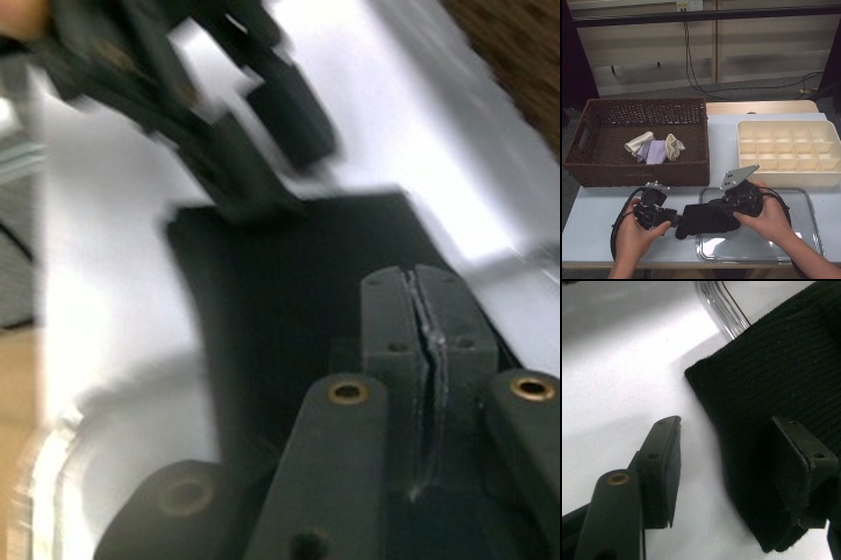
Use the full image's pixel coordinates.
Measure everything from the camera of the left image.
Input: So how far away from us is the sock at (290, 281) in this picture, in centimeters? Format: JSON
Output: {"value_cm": 17}
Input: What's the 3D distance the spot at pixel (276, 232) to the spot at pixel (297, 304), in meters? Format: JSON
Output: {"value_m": 0.03}
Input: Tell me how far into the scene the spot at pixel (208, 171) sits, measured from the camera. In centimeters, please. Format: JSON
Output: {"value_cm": 16}
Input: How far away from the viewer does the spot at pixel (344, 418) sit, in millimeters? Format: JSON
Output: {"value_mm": 56}
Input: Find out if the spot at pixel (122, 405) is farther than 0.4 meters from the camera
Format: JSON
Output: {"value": false}
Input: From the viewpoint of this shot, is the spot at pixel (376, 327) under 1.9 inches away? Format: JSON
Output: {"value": false}
